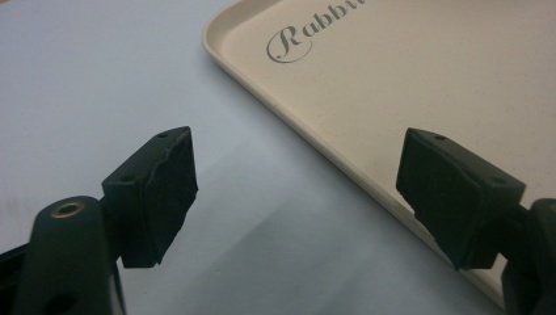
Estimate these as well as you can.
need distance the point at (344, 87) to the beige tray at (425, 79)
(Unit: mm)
About 44 mm apart.
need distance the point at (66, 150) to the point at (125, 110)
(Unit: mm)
About 40 mm apart.
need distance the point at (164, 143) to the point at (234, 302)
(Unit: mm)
About 68 mm apart.
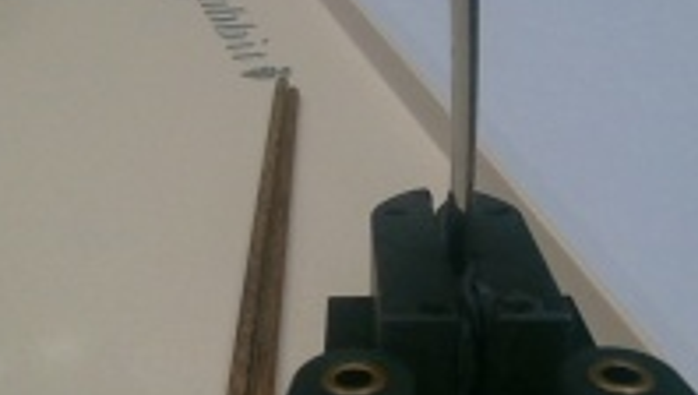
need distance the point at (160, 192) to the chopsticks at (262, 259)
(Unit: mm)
About 50 mm apart.
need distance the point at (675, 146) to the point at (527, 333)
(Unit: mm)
About 232 mm apart.
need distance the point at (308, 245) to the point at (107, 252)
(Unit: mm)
About 67 mm apart.
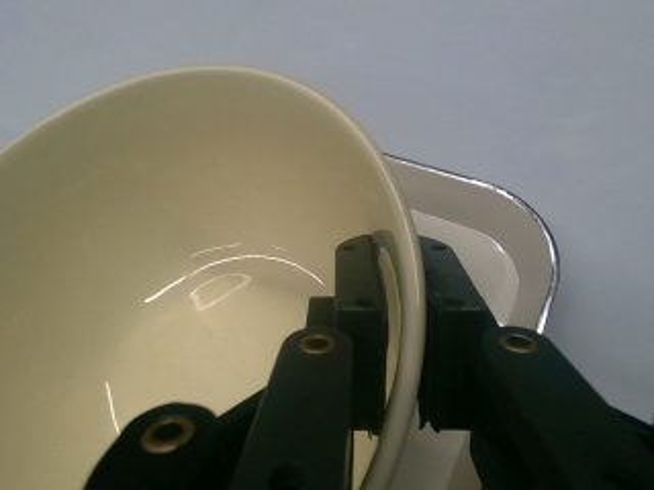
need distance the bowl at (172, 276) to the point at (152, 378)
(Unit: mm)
About 39 mm apart.
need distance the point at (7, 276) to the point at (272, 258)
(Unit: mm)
About 85 mm apart.
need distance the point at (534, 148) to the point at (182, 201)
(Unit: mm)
About 141 mm apart.
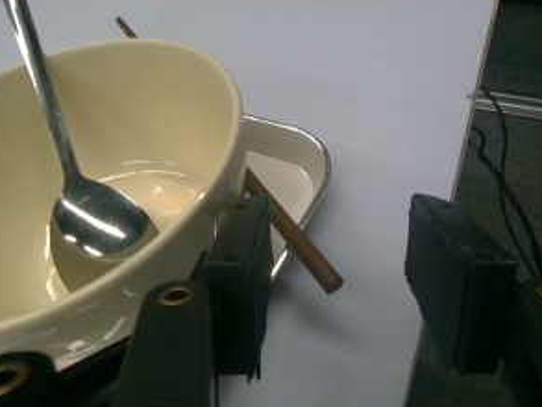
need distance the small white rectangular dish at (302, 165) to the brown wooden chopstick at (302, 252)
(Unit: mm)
About 65 mm apart.
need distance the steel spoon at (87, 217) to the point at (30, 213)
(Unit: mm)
About 52 mm apart.
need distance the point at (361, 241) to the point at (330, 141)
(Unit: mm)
About 63 mm apart.
